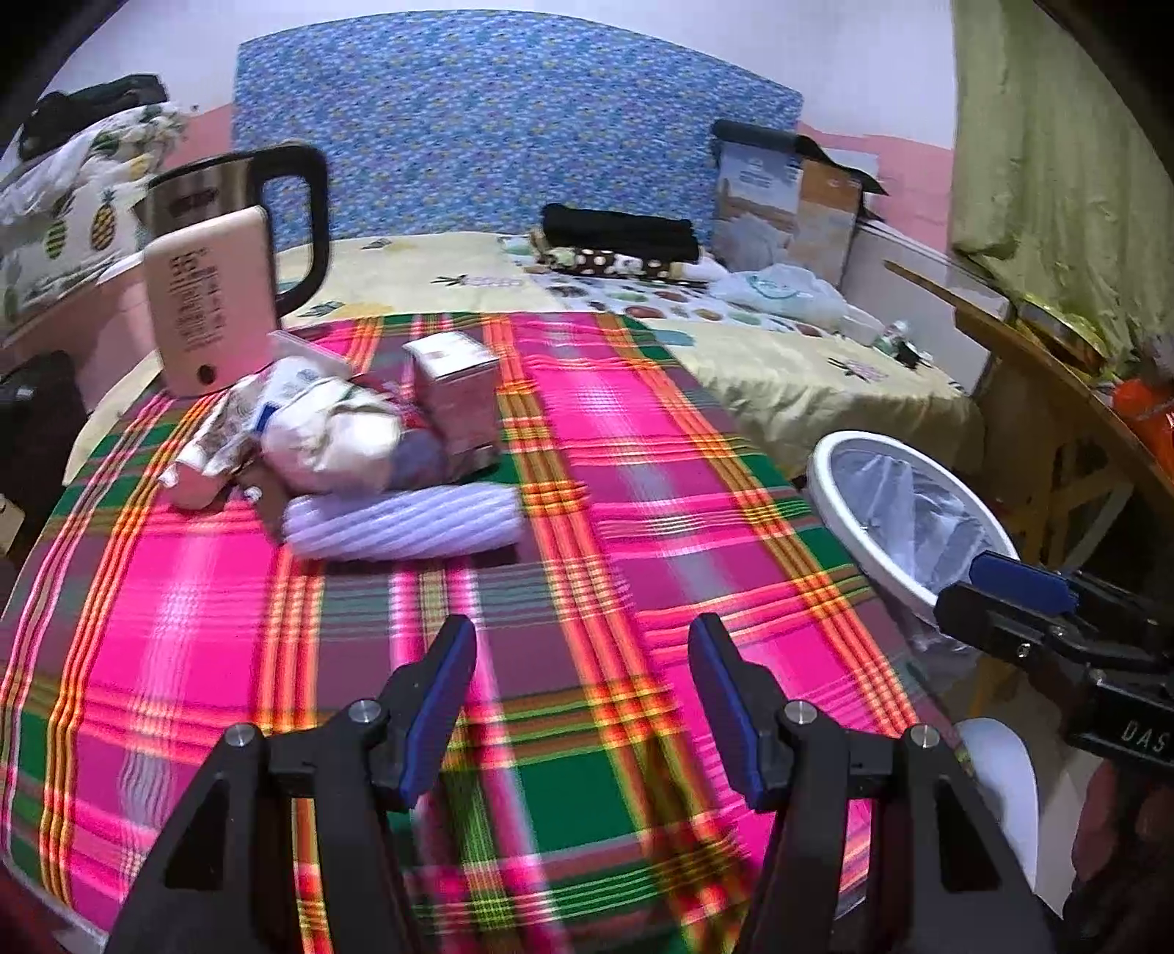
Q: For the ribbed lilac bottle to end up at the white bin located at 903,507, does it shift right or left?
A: right
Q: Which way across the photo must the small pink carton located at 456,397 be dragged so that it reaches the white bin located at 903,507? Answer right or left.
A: right
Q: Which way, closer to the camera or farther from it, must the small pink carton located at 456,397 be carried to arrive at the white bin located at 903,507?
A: farther
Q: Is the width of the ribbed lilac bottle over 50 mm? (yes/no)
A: no
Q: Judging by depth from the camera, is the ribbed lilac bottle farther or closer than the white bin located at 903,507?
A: closer
